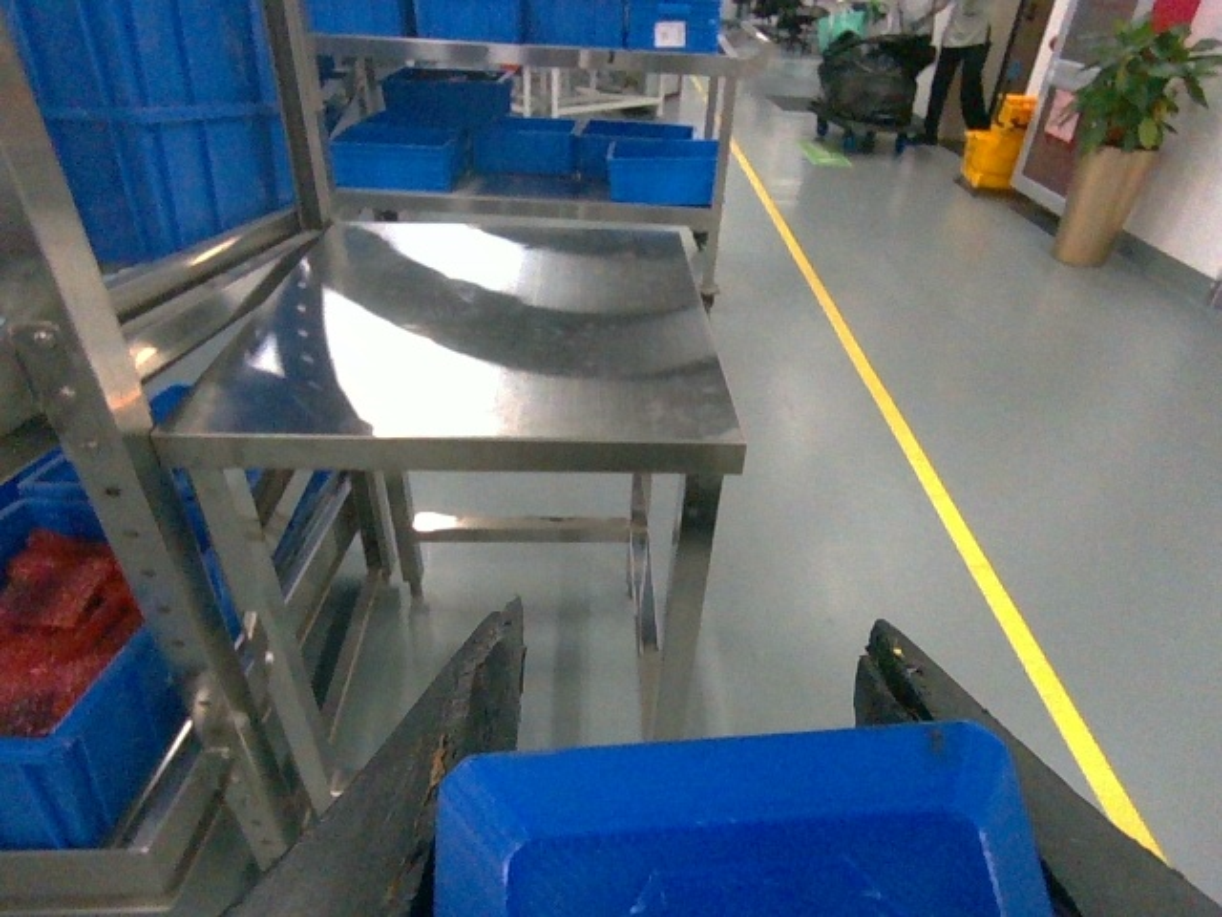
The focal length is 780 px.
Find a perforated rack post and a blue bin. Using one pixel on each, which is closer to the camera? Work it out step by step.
Perforated rack post: at (115, 480), depth ≈ 66.7 cm
Blue bin: at (736, 831), depth ≈ 5.7 cm
Comparison: 5.7 < 66.7
Answer: blue bin
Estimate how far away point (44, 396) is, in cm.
61.1
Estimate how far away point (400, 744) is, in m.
0.077
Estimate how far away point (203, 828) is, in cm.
91.6
